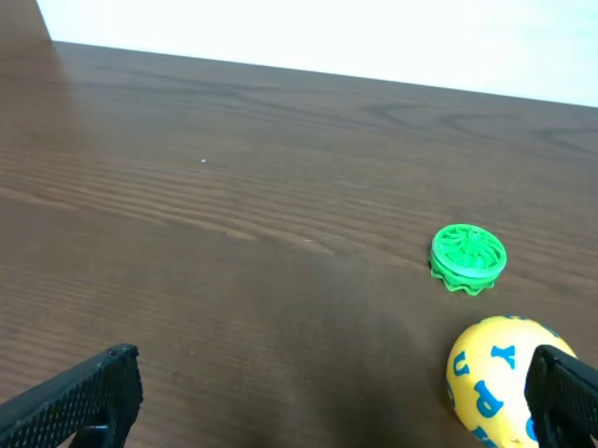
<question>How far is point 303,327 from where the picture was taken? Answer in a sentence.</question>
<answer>Its depth is about 10.2 inches.</answer>
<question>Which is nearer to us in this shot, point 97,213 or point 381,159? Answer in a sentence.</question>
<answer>The nearer one is point 97,213.</answer>
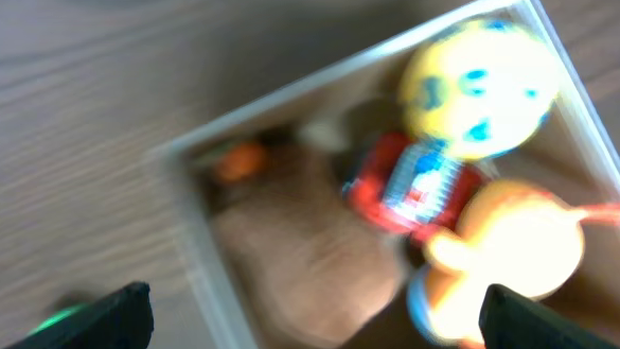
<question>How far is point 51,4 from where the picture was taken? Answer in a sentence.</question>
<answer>Its depth is about 10.4 inches.</answer>
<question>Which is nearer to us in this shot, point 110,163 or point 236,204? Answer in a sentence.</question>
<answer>The nearer one is point 236,204.</answer>
